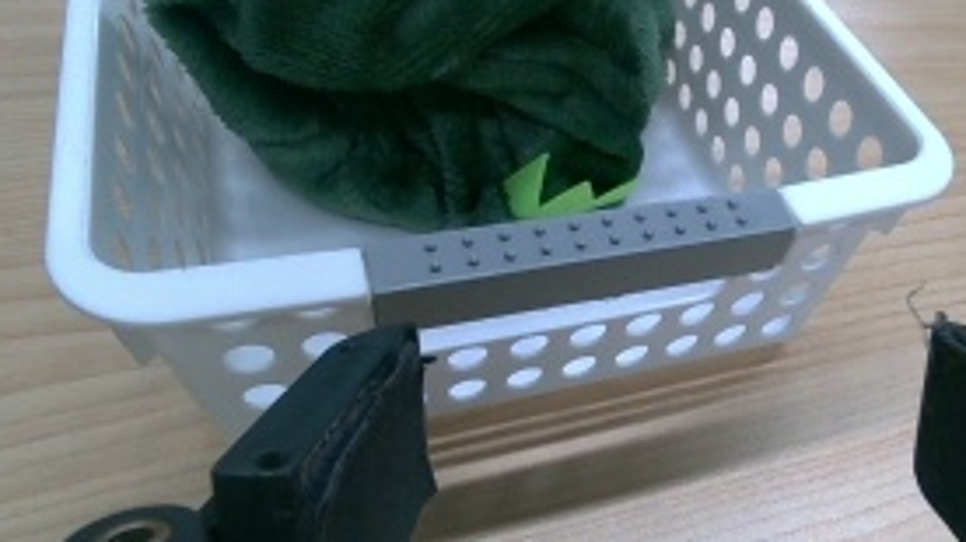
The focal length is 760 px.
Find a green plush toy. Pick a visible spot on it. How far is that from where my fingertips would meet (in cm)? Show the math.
Where the fingertips would meet: at (660, 379), depth ≈ 11.4 cm
Green plush toy: at (421, 47), depth ≈ 16.8 cm
Forward = object depth − fingertip depth = 16.8 − 11.4 = 5.4 cm
Right of the fingertips ≈ -4.8 cm
Down from the fingertips ≈ -7.0 cm
Total distance = √(forward² + right² + down²) = √(5.4² + (-4.8)² + (-7.0)²) = 10.1 cm
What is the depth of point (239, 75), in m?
0.185
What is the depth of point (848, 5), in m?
0.347
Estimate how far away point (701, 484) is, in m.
0.193
